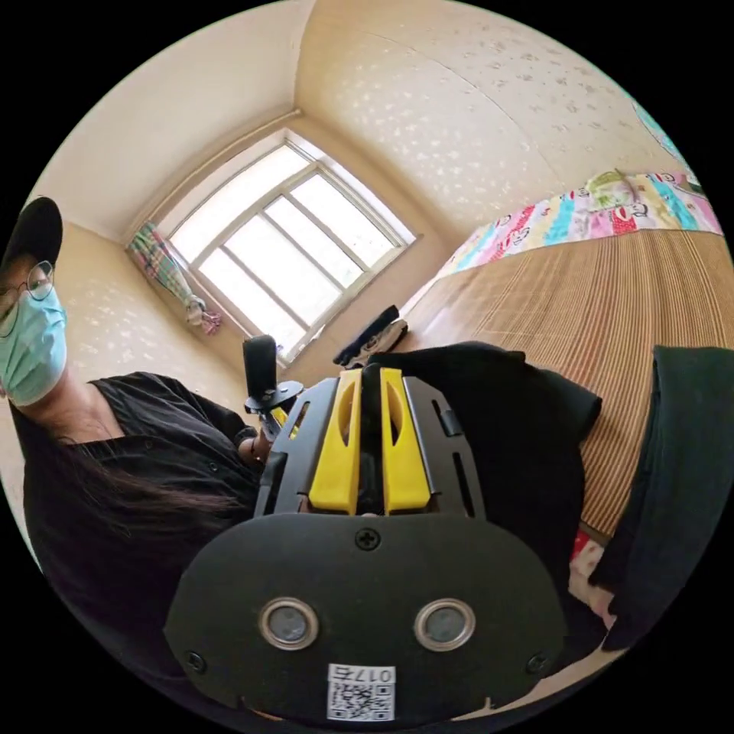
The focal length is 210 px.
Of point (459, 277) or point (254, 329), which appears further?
point (254, 329)

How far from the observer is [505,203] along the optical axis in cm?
105.9

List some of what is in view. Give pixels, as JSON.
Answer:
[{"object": "window", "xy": [283, 245]}, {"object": "mat", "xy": [612, 305]}, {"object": "pants", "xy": [520, 427]}]

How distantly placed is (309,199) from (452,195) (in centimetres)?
140.0

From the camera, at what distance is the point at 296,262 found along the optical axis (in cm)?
182.2

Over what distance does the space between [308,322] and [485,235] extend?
1.686 metres

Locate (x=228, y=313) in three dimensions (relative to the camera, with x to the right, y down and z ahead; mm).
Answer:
(-1255, -559, 1649)

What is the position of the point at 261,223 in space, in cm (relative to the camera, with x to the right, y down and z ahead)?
(-105.1, -150.6, 165.0)

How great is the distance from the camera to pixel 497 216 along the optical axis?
3.973 feet

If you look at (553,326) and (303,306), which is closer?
(553,326)

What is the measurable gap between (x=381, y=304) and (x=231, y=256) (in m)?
1.544

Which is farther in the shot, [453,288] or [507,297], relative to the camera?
[453,288]

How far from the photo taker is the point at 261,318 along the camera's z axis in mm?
1835

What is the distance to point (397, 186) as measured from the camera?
1.669 metres

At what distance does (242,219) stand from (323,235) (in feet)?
2.830

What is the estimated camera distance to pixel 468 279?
0.953 m

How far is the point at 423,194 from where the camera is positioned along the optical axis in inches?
61.34

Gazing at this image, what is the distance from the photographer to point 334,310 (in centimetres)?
191.5
